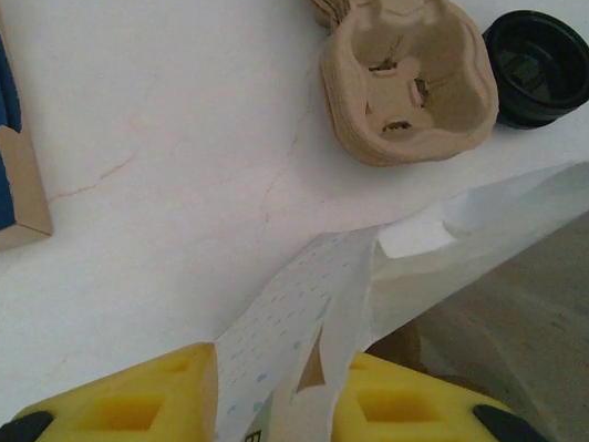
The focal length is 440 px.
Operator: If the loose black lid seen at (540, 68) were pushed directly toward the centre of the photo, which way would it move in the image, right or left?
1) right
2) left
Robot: 2)
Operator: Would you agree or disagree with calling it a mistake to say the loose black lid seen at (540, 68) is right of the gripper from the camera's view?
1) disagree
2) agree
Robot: 1)
